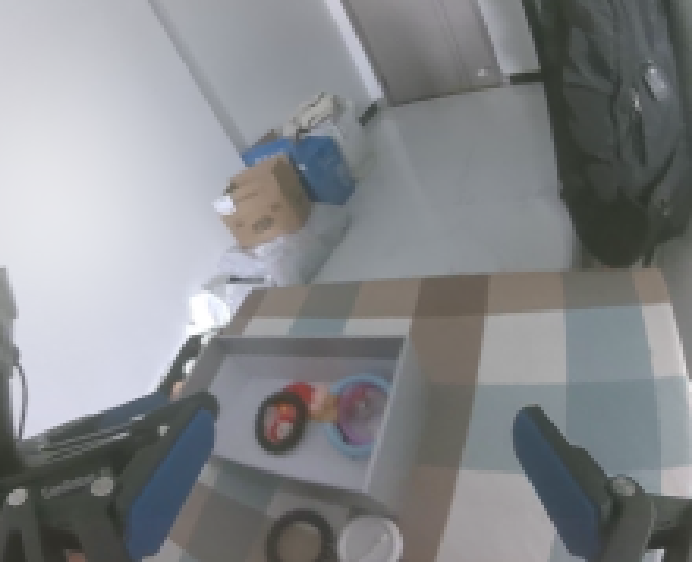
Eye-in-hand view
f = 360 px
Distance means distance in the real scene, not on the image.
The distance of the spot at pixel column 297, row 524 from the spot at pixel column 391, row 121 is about 2.300 meters.
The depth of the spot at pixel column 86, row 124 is 0.803 meters.
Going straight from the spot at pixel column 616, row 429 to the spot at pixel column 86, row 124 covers 1.290 meters.
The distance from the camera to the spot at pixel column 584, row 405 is 0.177 meters.
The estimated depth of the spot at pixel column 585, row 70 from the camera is 0.250 meters.
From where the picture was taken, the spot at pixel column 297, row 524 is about 0.201 meters away.
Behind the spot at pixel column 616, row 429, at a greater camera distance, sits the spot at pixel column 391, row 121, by 1.985 meters.
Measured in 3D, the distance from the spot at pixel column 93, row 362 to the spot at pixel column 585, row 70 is 1.229 meters.
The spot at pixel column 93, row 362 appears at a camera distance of 0.845 meters.
